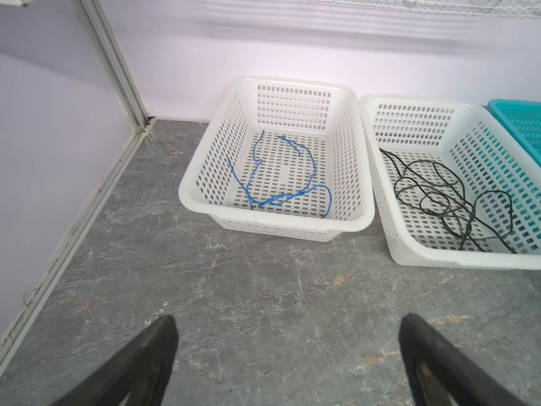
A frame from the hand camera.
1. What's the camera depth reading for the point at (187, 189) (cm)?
31.6 cm
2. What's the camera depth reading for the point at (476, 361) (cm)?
28.4 cm
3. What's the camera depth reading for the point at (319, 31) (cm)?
45.1 cm
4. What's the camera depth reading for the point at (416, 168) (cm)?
48.1 cm
